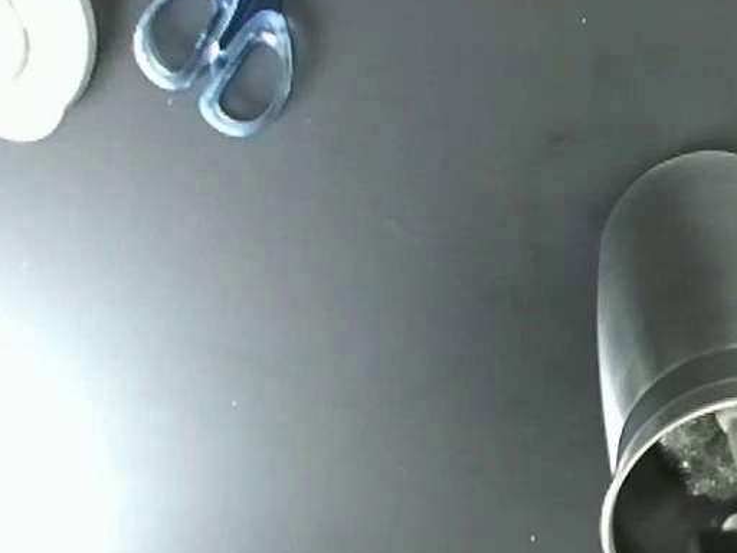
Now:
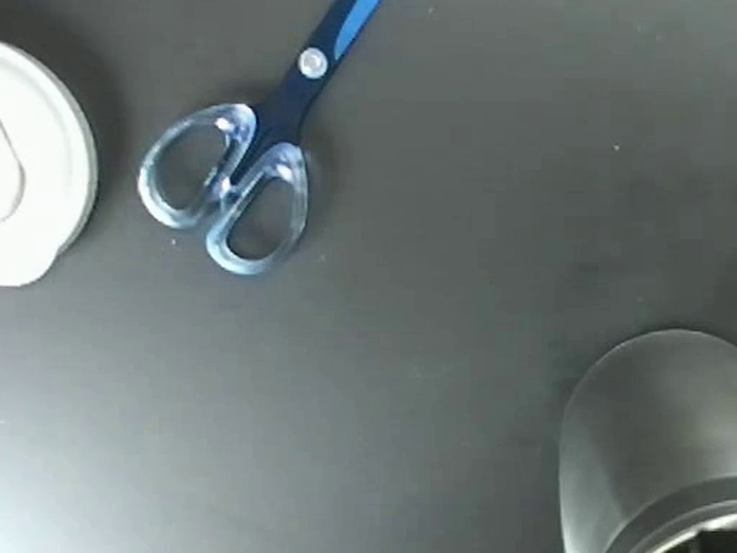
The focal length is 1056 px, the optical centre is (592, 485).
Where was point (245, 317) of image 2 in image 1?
[239, 171]
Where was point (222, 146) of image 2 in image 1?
[210, 11]
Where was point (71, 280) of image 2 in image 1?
[75, 132]
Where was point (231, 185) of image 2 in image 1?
[219, 49]
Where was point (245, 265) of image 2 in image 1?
[236, 127]
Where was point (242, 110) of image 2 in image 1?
out of view
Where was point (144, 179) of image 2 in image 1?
[139, 41]
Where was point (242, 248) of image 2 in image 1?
[233, 109]
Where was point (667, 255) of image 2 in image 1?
[632, 124]
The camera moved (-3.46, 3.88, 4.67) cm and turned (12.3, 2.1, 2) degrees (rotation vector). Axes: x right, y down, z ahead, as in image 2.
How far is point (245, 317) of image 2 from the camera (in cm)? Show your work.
Same point in image 1: (239, 171)
Lens distortion: small
With the camera's turn undone = (239, 171) rotated by (-12.3, -2.1, -2) degrees = (203, 417)
Disparity in y = 417 − 317 = 100 px
Pixels from centre = 417 − 485 = -68 px
Depth = (focal length × move down − pixels from centre × move ahead) ÷ disparity = (1056 × 3.88 − (-68) × 4.67) ÷ 100 = (4097.28 − (-317.56)) ÷ 100 = 4414.84 ÷ 100 = 44.1 cm
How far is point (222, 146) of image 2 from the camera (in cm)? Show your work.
Same point in image 1: (210, 11)
Lens distortion: small
With the camera's turn undone = (210, 11) rotated by (-12.3, -2.1, -2) degrees = (181, 272)
Disparity in y = 272 − 146 = 126 px
Pixels from centre = 272 − 485 = -213 px
Depth = (focal length × move down − pixels from centre × move ahead) ÷ disparity = (1056 × 3.88 − (-213) × 4.67) ÷ 126 = (4097.28 − (-994.71)) ÷ 126 = 5091.99 ÷ 126 = 40.4 cm
